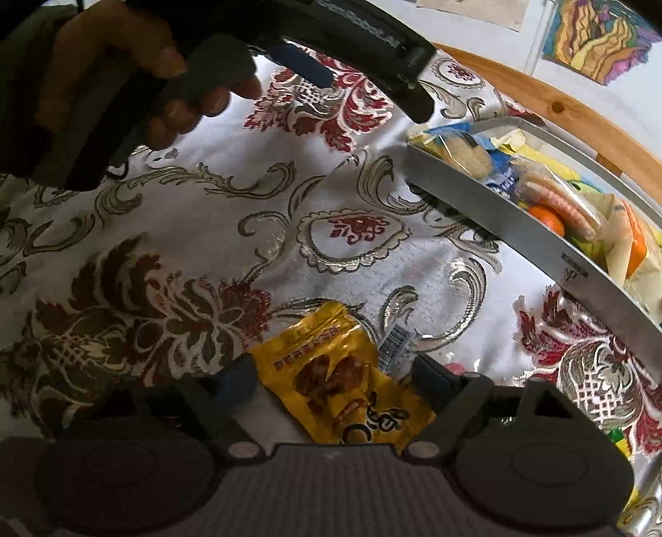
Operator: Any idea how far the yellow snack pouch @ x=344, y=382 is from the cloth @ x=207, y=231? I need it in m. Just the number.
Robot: 0.147
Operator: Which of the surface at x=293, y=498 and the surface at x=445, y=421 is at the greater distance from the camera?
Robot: surface at x=445, y=421
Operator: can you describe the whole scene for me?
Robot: a shiny gold snack packet sits between the dark gripper jaws on a silvery cloth with red and brown floral patterns. at the upper right there's an open grey box full of wrapped snacks, with a wooden rail and colorful artwork on the wall behind it. a hand at the upper left is holding a black and grey handheld device.
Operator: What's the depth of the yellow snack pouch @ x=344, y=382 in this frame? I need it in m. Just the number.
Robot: 0.132
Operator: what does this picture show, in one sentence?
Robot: a gripper is positioned around a gold snack packet on a patterned cloth, with a box of packaged snacks nearby and a hand holding a dark device above.
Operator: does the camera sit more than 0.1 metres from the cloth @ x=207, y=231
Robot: Yep
